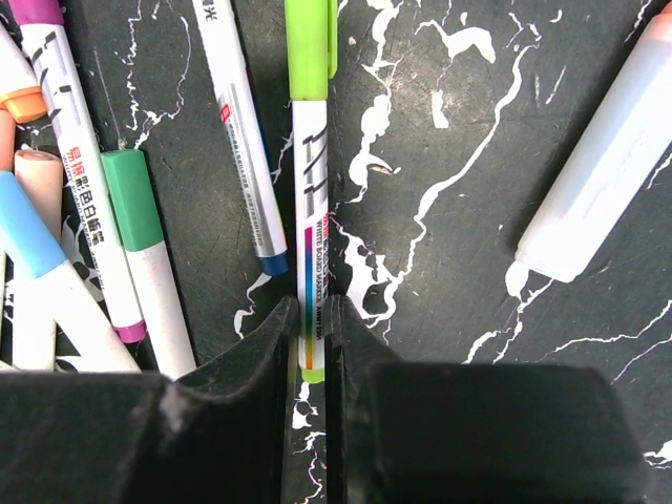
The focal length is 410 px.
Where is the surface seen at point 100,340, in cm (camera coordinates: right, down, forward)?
(-8.0, 2.9, 13.8)

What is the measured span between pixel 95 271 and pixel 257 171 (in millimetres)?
72

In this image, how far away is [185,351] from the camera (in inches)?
5.96

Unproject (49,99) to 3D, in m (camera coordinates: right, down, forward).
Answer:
(-0.080, -0.044, 0.114)

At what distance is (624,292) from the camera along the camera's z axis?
0.154 meters

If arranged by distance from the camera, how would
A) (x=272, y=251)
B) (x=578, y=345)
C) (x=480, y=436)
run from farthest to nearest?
(x=578, y=345) → (x=272, y=251) → (x=480, y=436)

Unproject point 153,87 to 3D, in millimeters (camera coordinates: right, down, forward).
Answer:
(-54, -50, 122)

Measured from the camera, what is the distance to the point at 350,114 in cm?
12.7

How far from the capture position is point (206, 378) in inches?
2.92

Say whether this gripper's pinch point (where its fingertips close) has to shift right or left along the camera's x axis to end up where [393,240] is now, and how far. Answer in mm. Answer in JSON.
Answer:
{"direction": "right", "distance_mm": 28}

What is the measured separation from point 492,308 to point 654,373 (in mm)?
80

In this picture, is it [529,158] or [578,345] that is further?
[578,345]

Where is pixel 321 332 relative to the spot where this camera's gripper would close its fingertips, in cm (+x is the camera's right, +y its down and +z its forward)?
(0.3, 1.0, -0.4)

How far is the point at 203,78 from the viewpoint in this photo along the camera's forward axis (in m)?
0.121

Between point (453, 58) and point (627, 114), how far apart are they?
0.172 ft

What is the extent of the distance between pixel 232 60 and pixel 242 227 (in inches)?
2.05

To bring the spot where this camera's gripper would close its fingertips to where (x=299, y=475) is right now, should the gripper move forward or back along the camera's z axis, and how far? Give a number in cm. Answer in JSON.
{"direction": "forward", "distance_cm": 3.8}

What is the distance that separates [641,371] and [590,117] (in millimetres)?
110

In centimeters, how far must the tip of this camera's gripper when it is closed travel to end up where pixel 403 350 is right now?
4.1

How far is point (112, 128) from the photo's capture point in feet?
0.414

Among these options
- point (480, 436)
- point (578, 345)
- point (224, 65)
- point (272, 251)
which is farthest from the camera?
point (578, 345)

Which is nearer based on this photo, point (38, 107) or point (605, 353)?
point (38, 107)

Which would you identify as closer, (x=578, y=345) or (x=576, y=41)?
(x=576, y=41)

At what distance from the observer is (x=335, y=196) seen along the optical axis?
0.137 meters

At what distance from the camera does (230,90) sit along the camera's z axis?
0.375 ft

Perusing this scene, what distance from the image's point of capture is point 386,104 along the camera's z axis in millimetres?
126

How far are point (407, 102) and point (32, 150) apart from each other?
11.7 centimetres
